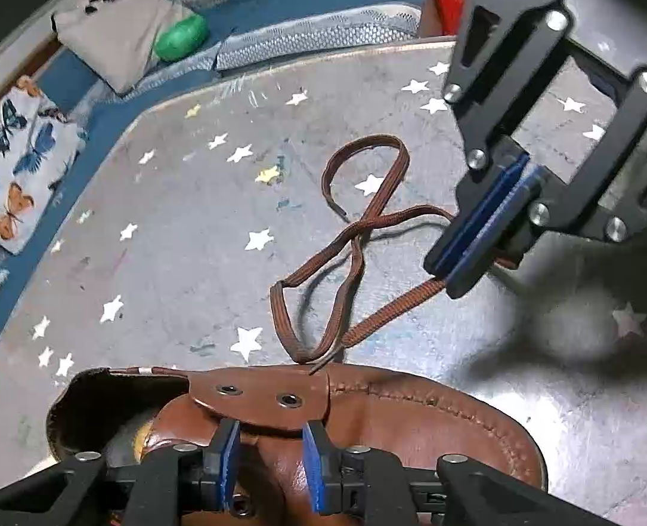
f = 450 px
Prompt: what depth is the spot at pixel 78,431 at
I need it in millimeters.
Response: Depth: 210 millimeters.

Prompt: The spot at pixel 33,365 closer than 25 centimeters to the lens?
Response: no

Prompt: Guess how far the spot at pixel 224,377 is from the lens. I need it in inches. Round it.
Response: I'd say 7 inches.

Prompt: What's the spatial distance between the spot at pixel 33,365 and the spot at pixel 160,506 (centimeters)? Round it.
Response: Roughly 42 centimeters.

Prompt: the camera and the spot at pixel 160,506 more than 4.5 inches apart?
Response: no

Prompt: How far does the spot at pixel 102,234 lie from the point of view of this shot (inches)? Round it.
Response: The depth is 18 inches.

